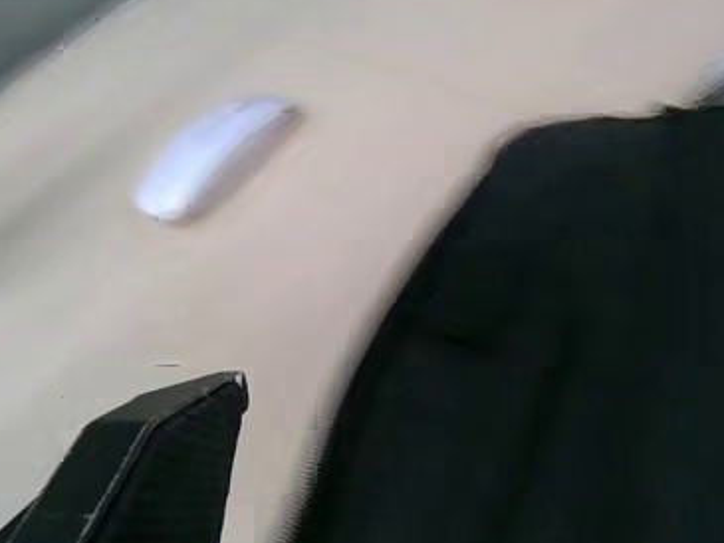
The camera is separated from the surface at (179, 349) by 0.381 m.
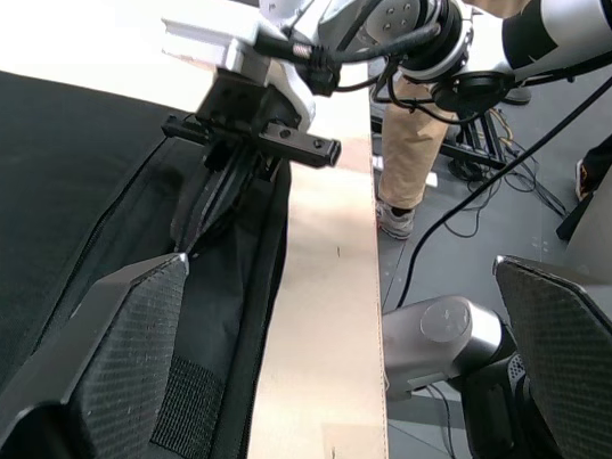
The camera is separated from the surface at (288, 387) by 0.258 m.
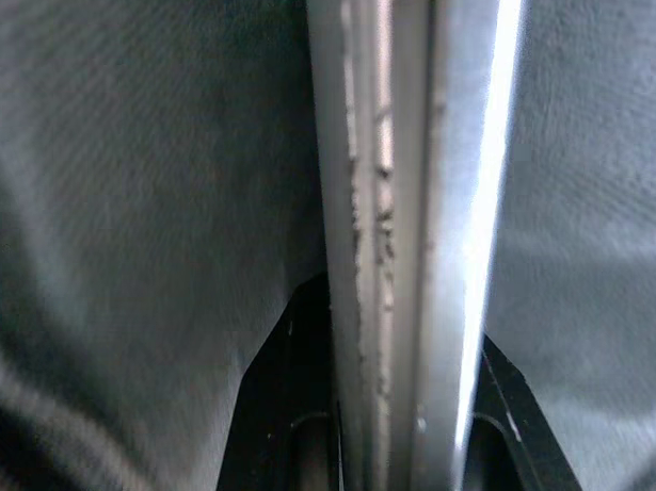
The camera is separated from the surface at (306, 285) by 0.072 m.
